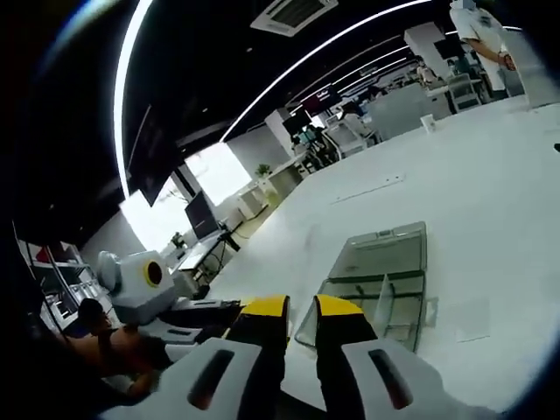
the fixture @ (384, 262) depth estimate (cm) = 26
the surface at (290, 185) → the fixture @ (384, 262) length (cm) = 413
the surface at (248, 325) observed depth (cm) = 6
